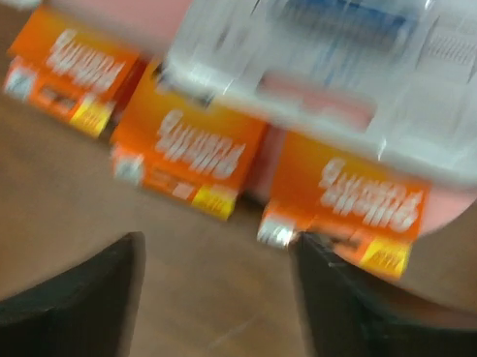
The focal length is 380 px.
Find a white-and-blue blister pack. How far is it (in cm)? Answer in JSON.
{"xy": [410, 37], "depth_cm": 12.1}
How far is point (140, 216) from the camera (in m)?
0.318
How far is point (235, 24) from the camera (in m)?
0.127
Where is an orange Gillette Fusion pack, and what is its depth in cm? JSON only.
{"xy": [188, 148], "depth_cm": 27.0}
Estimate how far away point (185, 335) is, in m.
0.295
